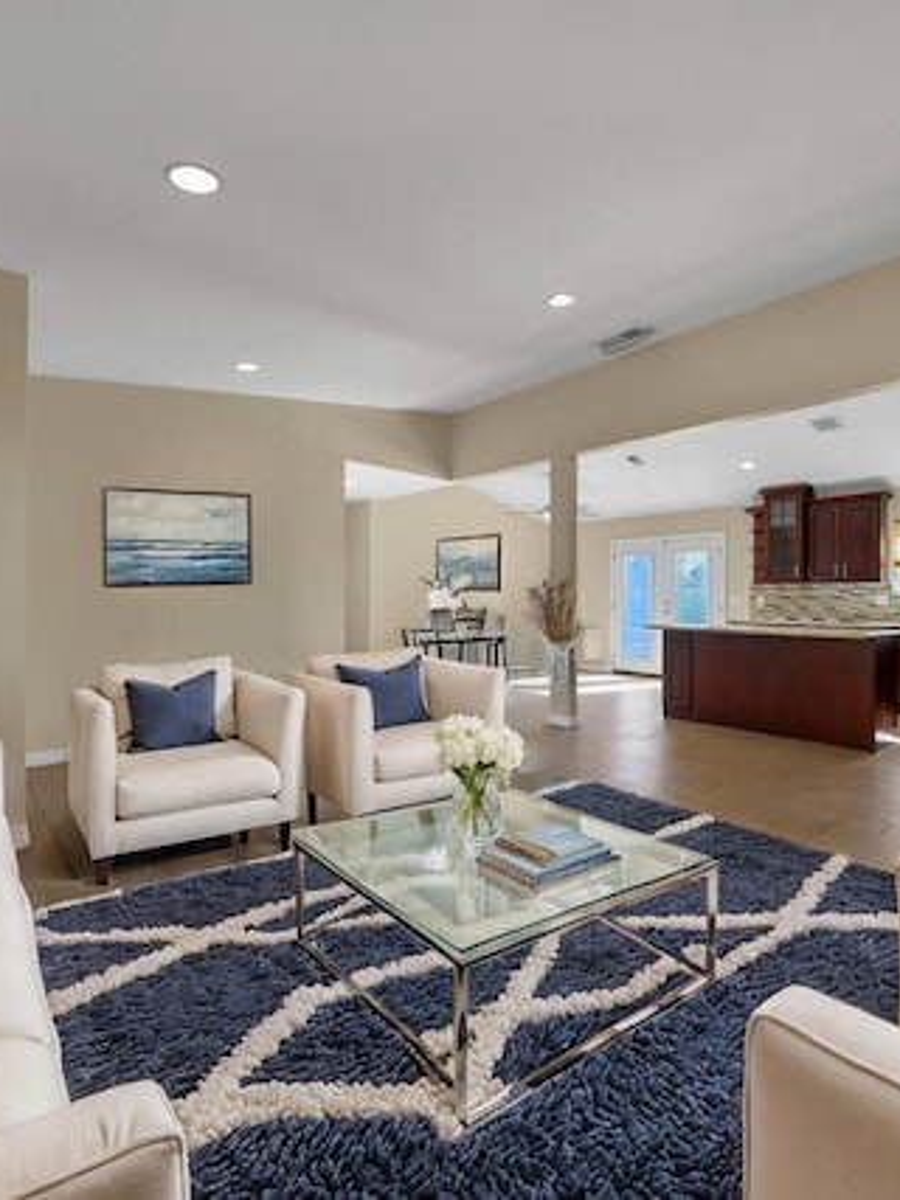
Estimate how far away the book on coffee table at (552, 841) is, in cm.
218.9
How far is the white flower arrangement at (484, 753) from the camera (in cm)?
226.8
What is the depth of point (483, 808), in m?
2.37
